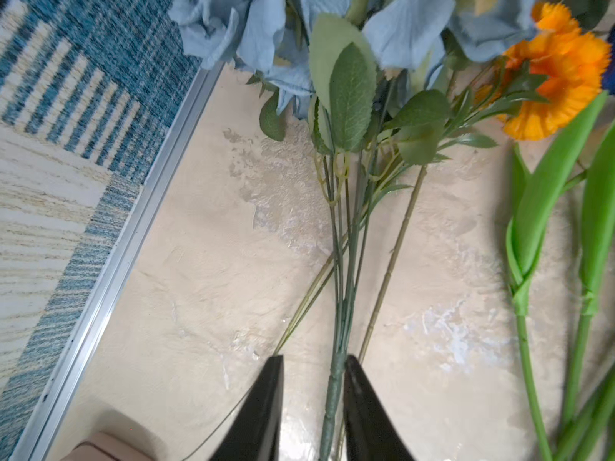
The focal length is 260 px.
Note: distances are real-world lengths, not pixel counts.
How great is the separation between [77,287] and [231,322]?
185 mm

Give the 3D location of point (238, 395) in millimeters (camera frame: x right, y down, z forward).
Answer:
(-51, 114, 195)

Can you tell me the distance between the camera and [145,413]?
0.668 feet

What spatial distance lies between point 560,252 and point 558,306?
34 mm

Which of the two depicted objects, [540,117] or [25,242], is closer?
[540,117]

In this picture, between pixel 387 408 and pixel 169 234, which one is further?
pixel 169 234

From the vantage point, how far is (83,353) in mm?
268

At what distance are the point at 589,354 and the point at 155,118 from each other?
409mm

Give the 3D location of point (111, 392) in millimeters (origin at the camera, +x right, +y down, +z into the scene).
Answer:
(-155, 120, 210)

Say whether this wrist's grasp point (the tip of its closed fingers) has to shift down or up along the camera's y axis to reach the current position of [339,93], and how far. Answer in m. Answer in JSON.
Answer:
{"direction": "up", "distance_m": 0.120}

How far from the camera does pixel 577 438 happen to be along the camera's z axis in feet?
0.498

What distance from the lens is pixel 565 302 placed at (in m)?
0.170

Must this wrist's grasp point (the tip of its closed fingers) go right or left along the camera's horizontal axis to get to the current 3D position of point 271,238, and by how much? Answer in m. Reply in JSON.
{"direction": "left", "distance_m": 0.030}

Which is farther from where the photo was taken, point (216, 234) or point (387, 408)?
point (216, 234)

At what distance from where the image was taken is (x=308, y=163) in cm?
21.5

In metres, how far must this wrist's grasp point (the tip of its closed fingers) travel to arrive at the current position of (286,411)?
0.119

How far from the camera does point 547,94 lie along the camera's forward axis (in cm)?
16.3

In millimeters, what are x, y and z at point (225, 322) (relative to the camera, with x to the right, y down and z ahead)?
(-64, 67, 205)

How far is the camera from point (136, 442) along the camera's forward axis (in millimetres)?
201

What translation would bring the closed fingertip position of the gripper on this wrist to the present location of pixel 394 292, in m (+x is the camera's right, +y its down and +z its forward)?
(0.063, -0.006, 0.093)

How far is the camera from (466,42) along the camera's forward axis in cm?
14.6

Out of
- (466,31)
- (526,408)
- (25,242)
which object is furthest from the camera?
(25,242)

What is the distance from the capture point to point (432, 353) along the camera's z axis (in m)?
0.179

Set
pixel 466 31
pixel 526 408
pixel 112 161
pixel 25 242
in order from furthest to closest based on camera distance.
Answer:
pixel 112 161, pixel 25 242, pixel 526 408, pixel 466 31

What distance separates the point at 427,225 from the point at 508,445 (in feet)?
0.452

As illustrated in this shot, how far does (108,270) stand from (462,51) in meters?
0.366
